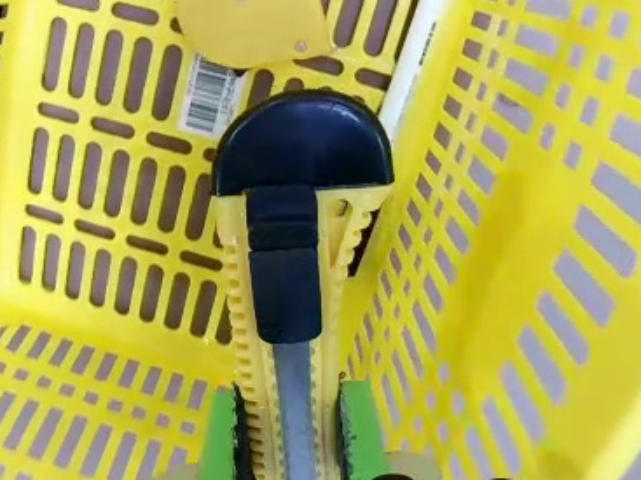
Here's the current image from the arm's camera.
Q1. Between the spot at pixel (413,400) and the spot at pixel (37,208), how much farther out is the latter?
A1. 69 millimetres

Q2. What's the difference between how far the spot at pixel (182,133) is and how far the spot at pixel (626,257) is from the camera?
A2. 147 millimetres

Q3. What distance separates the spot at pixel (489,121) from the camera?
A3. 214 millimetres

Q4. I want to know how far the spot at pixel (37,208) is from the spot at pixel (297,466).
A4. 216 millimetres

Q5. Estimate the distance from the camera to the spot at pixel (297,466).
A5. 138 millimetres

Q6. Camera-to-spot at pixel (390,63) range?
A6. 266 millimetres

